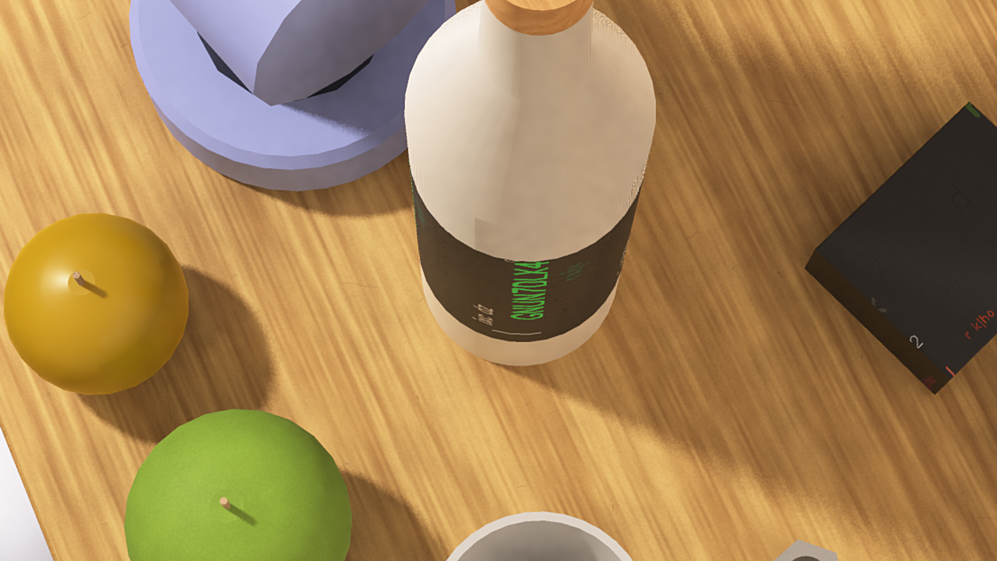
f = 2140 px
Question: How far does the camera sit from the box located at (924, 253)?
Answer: ~79.6 cm

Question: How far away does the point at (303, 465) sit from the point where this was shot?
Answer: ~74.0 cm

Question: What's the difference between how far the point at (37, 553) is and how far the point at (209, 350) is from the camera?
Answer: ~65.7 cm

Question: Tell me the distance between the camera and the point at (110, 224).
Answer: ~77.3 cm

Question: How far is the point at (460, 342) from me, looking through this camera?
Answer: ~80.9 cm

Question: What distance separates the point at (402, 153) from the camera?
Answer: ~83.6 cm

